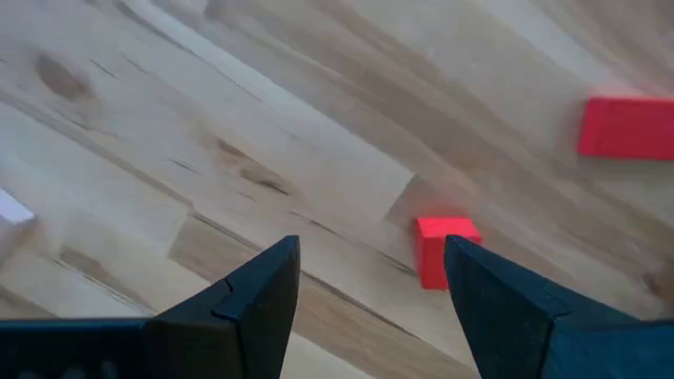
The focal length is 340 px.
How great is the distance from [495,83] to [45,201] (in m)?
0.287

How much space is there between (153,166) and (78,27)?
0.086 metres

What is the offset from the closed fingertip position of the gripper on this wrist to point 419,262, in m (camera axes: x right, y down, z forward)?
(0.032, 0.022, 0.082)

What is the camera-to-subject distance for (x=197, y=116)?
0.654 ft

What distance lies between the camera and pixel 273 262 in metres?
0.084

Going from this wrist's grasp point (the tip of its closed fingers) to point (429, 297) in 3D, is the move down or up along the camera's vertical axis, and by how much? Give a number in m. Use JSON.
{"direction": "down", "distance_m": 0.050}

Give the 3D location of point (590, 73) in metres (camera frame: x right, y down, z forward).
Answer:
(0.129, -0.061, 0.177)

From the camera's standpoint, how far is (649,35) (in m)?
0.171

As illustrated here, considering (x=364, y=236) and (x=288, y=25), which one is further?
(x=364, y=236)

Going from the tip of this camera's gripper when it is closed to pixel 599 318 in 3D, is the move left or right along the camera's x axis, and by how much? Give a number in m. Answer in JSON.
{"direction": "right", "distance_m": 0.034}

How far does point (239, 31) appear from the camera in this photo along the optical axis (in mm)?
186

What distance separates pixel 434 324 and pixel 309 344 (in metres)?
0.086

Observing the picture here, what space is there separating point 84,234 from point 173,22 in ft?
0.492

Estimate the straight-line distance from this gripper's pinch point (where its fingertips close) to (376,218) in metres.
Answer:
0.098

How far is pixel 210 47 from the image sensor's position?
18.9 centimetres

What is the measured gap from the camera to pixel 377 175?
0.200 meters

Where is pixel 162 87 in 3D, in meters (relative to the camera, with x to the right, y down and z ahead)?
(-0.105, -0.059, 0.197)

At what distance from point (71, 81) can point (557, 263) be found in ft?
1.020

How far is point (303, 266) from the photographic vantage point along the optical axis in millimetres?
219

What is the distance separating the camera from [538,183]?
0.194 meters

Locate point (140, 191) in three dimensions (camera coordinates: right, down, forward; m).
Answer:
(-0.129, 0.001, 0.214)

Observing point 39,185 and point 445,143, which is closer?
point 445,143

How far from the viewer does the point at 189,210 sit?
215mm

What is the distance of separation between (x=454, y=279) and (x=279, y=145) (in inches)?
5.29

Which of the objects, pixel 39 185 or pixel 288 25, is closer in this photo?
pixel 288 25
